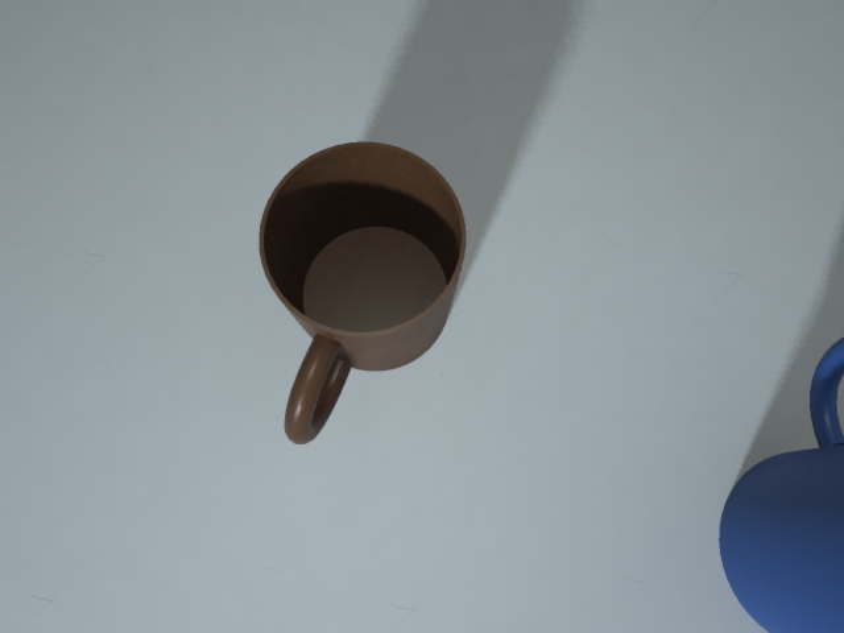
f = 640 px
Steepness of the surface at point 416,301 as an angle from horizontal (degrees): 0 deg
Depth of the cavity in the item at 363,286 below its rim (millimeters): 77 millimeters
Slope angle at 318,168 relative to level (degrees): 90 deg
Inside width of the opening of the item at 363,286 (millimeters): 69 millimeters
